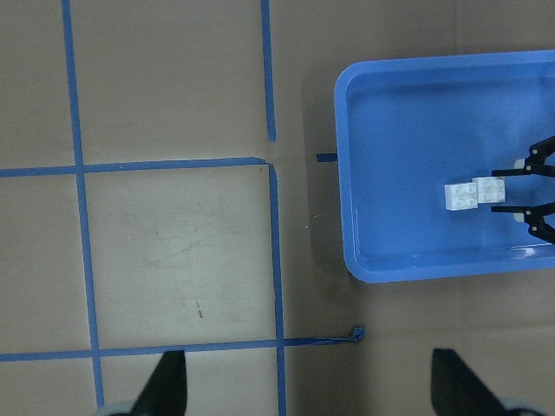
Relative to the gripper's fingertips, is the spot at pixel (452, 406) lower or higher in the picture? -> In the picture, the spot at pixel (452, 406) appears lower than the gripper's fingertips.
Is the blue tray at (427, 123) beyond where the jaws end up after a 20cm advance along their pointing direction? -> Yes.
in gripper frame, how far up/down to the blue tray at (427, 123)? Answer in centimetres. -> For the arm to point straight at the blue tray at (427, 123), its up/down shift in the end effector's frame is 12.6cm up.
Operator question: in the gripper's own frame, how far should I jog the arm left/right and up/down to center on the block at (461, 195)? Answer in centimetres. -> In the gripper's own frame, pointing the fingers straight at the block at (461, 195) calls for a shift of 21.0cm to the right and 3.6cm up.
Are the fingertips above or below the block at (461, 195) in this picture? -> In the picture, the fingertips are below the block at (461, 195).
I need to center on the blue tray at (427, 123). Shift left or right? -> For the blue tray at (427, 123), it's right.
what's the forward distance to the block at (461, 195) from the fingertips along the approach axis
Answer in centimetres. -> About 34.6cm, forward only.
